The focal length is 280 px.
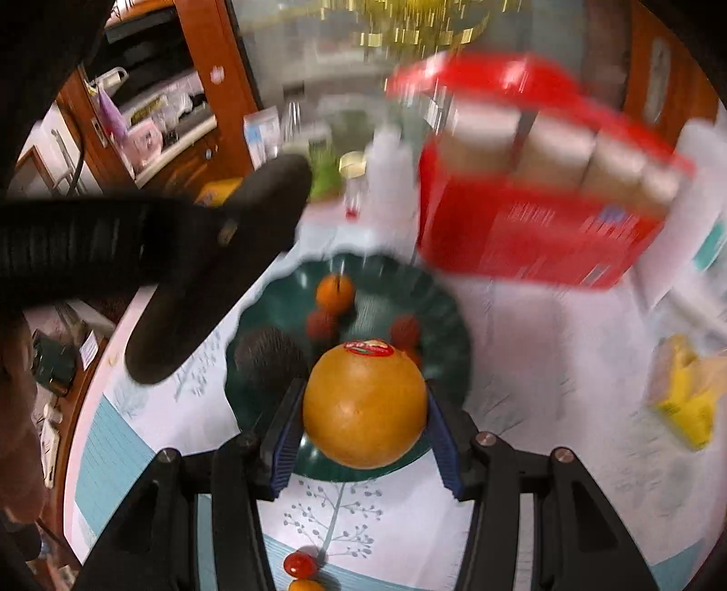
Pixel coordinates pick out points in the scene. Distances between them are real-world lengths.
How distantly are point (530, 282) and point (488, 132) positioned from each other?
19.4 cm

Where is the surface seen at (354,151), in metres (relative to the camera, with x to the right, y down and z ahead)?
(-0.015, -0.236, 0.356)

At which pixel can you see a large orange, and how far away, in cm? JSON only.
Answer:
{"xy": [366, 409], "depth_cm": 9.2}

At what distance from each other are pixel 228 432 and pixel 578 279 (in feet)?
1.38

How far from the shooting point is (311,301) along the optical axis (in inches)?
11.83

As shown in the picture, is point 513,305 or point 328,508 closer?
point 328,508

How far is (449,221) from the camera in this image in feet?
0.76

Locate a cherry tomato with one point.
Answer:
(300, 564)

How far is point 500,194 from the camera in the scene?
182 mm

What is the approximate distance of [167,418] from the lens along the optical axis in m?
0.25

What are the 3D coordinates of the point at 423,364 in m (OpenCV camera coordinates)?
(0.053, 0.047, 0.245)

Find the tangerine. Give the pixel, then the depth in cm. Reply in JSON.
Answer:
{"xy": [335, 293], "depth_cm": 26.7}

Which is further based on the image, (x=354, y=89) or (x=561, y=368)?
(x=354, y=89)

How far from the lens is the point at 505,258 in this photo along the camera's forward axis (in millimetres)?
255

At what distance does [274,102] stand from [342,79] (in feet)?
0.43

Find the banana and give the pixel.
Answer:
[690, 402]

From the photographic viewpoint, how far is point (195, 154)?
1.00 meters

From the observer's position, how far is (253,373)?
0.22m

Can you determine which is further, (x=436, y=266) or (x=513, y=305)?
(x=436, y=266)

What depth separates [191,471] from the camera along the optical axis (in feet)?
0.20

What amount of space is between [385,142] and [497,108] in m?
0.16
